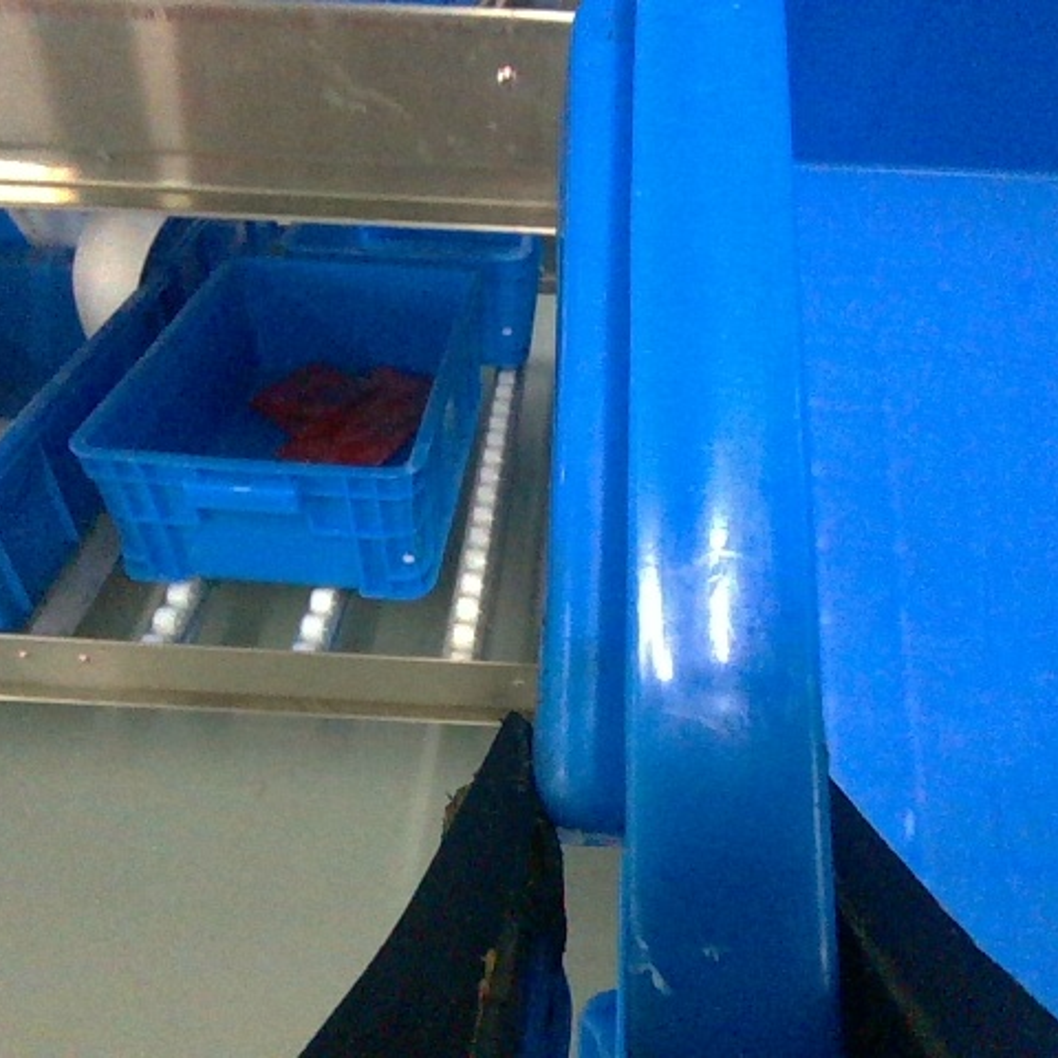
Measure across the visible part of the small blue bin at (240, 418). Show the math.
True span ~ 34.8 cm
Edges: (100, 407), (470, 436)
Apparent span = sqrt((470 - 100)**2 + (436 - 407)**2) = 371 px
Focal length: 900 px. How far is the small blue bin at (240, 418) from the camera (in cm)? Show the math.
Depth = focal length * true span / apparent span = 900 * 34.8 / 371 = 84.4 cm
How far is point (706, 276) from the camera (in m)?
0.077
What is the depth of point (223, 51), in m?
0.392
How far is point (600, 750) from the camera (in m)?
0.076
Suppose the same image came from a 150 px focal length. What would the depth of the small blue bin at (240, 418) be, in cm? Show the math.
Depth = focal length * true span / apparent span = 150 * 34.8 / 371 = 14.1 cm
